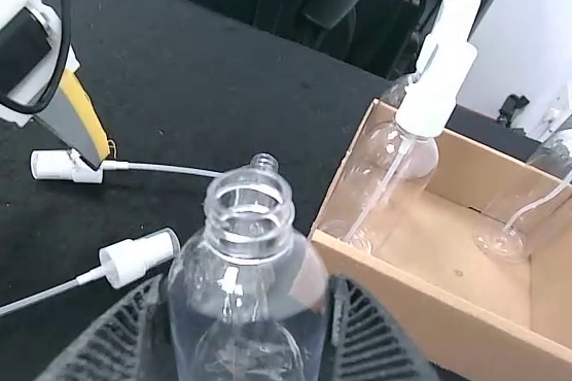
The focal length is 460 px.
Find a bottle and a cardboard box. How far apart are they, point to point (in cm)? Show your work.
Bottle: pixel (392, 161), depth ≈ 24.8 cm
Cardboard box: pixel (491, 320), depth ≈ 23.6 cm
Gap in the image plane ≈ 9.4 cm
Depth gap = 24.8 - 23.6 = 1.2 cm
Total distance = √(gap in the image plane² + depth gap²) = √(9.4² + 1.2²) = 9.5 cm
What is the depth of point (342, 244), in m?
0.242
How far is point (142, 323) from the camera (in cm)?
11.1
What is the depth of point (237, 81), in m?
0.420
